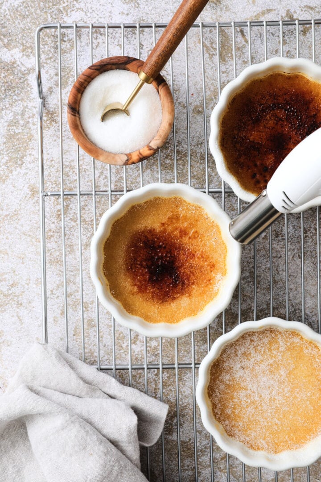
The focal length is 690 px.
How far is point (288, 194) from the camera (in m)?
0.385
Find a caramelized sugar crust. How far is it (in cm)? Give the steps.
Position in the image: (164, 259)
Edges: (144, 318), (185, 200)
Size in the image = √((185 − 144)² + (318 − 200)²) = 125 px
Actual size ≈ 9.6 cm
Depth = focal length × actual size ÷ size in the image = 690 × 9.6 ÷ 125 = 53.0 cm
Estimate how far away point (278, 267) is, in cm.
56.4
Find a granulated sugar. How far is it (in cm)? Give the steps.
Position in the image: (119, 122)
Edges: (90, 82), (149, 142)
Size in the image = √((149 − 90)² + (142 − 82)²) = 84 px
Actual size ≈ 6.3 cm
Depth = focal length × actual size ÷ size in the image = 690 × 6.3 ÷ 84 = 51.8 cm
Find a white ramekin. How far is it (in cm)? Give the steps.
Position in the image: (211, 306)
Edges: (145, 186), (185, 333)
Size in the image = √((185 − 145)² + (333 − 186)²) = 152 px
Actual size ≈ 11.4 cm
Depth = focal length × actual size ÷ size in the image = 690 × 11.4 ÷ 152 = 51.8 cm
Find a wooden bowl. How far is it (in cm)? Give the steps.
Position in the image: (76, 119)
Edges: (80, 74), (157, 148)
Size in the image = √((157 − 80)² + (148 − 74)²) = 107 px
Actual size ≈ 7.9 cm
Depth = focal length × actual size ÷ size in the image = 690 × 7.9 ÷ 107 = 50.9 cm
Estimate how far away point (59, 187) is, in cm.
56.8
